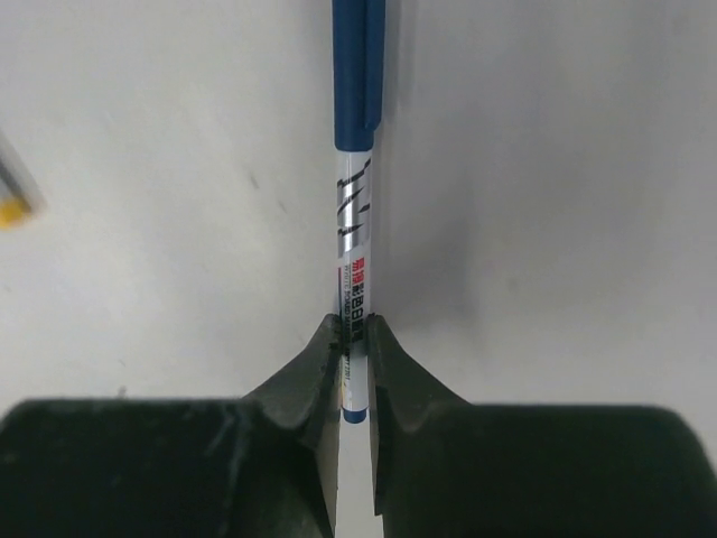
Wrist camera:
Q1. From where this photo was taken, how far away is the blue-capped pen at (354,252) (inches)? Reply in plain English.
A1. The distance between the lens and the blue-capped pen at (354,252) is 5.1 inches.

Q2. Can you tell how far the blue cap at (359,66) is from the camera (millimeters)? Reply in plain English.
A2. The blue cap at (359,66) is at a depth of 106 millimeters.

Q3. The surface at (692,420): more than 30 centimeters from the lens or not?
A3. no

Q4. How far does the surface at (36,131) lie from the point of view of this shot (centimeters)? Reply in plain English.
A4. From the lens, the surface at (36,131) is about 12.8 centimeters away.

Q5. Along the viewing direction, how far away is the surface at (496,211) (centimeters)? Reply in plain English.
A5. In camera coordinates, the surface at (496,211) has a depth of 13.2 centimeters.

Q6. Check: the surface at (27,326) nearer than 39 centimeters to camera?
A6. yes

